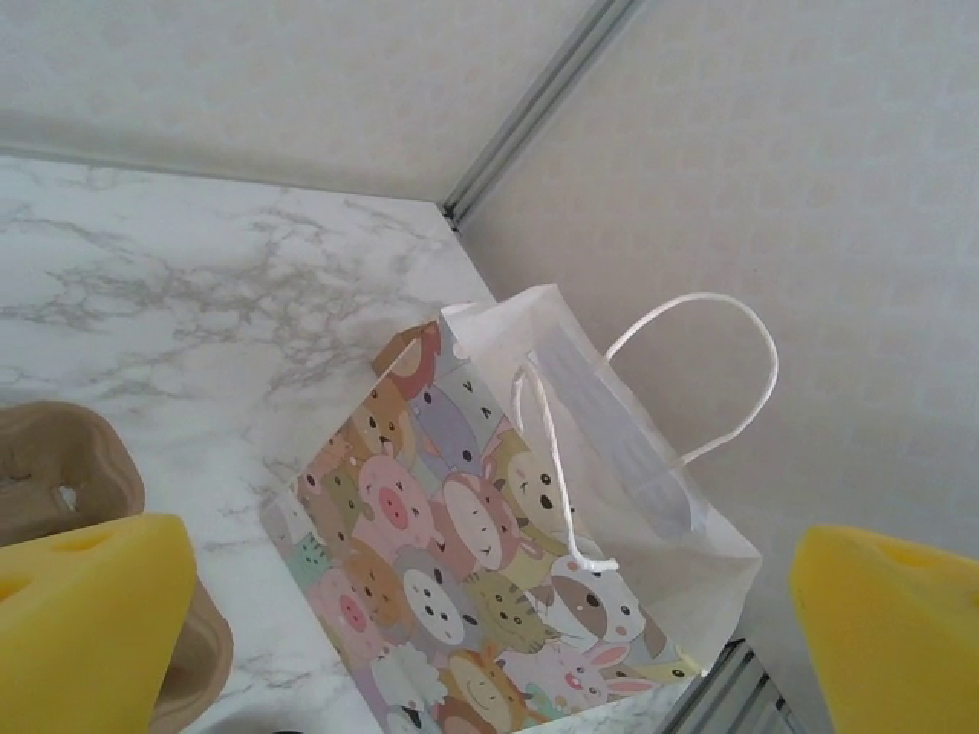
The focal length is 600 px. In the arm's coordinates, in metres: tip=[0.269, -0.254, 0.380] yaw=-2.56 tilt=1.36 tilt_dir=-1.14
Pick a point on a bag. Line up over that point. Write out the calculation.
Bag: at (436, 531)
Spot straight below the gripper: below the picture
Gap right in the picture ≈ 0.095 m
Gap up in the picture ≈ 0.125 m
Picture right, in the arm's axes = (cos(yaw), sin(yaw)) = (cos(-2.56), sin(-2.56)) = (-0.836, -0.549)
Picture up, in the arm's axes = (-sin(yaw), cos(yaw)) = (0.549, -0.836)
Move = gap right * picture right + gap up * picture up = 0.095 * (-0.836, -0.549) + 0.125 * (0.549, -0.836) = (-0.011, -0.157) m
New position = tip + move = (0.269, -0.254) + (-0.011, -0.157) = (0.258, -0.411) m
Length of the move = sqrt((-0.011)^2 + (-0.157)^2) = 0.157 m
Lined up already (within 0.02 m)? 0.157 >= 0.02, so no
